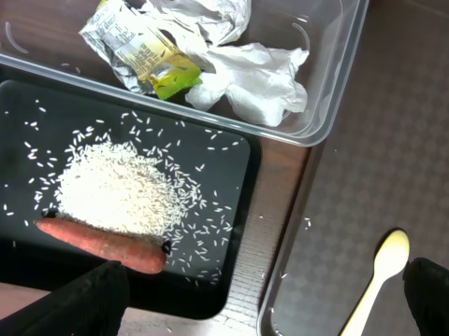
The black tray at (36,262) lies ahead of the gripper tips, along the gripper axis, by 6.3 inches.
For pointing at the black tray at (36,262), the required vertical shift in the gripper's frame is down.
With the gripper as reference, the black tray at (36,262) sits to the left.
